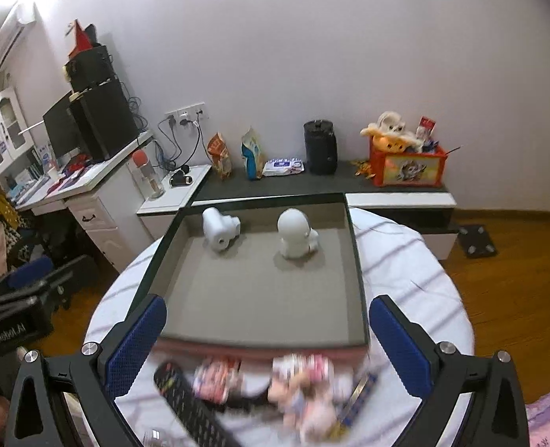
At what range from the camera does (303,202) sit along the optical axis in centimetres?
37.3

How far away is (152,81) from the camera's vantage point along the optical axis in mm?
990

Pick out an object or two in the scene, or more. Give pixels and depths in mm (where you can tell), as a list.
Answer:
- black remote (195, 415): 185 mm
- shallow dark-rimmed tray (356, 275)
- small colourful pack (217, 380): 204 mm

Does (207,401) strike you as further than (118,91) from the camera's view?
No

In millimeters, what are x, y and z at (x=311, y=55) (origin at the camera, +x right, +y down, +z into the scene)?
(164, -716, 850)

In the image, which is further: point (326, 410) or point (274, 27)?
point (274, 27)

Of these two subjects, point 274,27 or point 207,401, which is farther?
point 274,27

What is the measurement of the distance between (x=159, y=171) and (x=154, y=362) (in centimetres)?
121.8

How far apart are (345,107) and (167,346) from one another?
1098 millimetres

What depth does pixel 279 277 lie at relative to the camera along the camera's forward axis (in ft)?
1.07

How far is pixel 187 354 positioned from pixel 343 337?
184 mm

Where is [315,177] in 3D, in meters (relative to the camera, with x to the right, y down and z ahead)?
(0.184, -0.205, 1.074)

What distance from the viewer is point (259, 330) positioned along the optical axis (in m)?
0.27

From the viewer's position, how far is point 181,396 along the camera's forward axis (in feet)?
0.66

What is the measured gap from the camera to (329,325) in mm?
262

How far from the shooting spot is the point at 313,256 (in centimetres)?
34.4

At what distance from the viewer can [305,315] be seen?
0.28m

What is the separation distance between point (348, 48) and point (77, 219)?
4.921 feet
